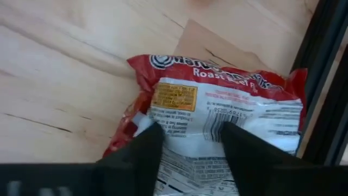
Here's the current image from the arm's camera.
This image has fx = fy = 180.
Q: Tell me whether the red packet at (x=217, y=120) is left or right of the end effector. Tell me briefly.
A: Compared with the jaws, the red packet at (x=217, y=120) is off to the right.
